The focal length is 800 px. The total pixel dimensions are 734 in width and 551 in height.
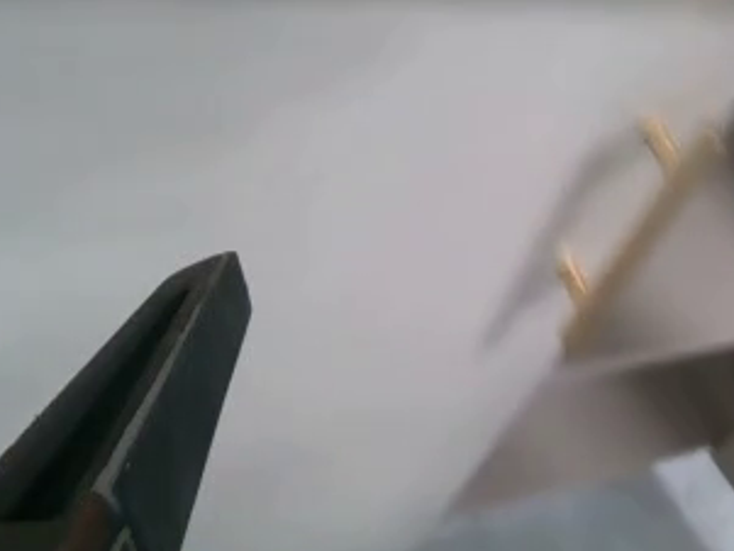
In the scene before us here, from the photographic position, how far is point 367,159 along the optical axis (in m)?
0.233

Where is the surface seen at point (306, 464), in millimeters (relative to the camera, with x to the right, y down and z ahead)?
(-32, 103, 440)

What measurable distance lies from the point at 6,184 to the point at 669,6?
17.6 cm

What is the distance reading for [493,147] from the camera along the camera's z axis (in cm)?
24.6

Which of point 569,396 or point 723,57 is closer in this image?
point 723,57

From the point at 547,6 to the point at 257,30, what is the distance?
0.072 m

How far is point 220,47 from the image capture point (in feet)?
0.609

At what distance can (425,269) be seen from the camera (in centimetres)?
29.7

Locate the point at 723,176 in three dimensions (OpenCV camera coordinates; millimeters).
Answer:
(331, -93, 705)

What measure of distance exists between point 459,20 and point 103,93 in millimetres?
84

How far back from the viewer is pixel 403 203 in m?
0.257

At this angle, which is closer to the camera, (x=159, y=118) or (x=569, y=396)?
(x=159, y=118)

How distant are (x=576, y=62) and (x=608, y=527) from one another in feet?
2.615

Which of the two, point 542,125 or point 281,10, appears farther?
point 542,125

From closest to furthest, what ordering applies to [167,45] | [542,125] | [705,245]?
[167,45]
[542,125]
[705,245]

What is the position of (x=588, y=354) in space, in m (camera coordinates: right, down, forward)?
(0.158, 0.056, 0.550)

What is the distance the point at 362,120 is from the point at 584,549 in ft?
2.586

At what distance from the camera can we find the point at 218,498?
1.448 ft

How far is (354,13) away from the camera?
18.7 centimetres

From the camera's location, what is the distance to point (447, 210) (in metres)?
0.268

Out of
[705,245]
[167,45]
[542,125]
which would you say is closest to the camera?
[167,45]

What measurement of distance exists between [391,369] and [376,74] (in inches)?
7.34

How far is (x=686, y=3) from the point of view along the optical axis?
0.214 metres
